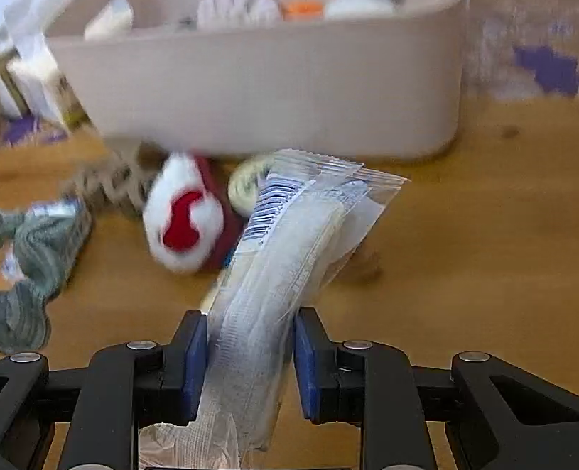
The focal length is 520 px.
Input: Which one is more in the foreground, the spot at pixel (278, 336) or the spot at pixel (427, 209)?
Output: the spot at pixel (278, 336)
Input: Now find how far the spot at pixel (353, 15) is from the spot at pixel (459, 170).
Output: 4.9 inches
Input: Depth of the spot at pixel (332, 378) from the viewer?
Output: 3.7 inches
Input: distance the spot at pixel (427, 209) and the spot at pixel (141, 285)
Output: 6.8 inches
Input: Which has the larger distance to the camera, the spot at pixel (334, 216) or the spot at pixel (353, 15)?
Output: the spot at pixel (353, 15)
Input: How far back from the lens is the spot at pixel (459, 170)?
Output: 12.4 inches
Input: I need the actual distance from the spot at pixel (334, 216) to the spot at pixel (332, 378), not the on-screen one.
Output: 1.9 inches
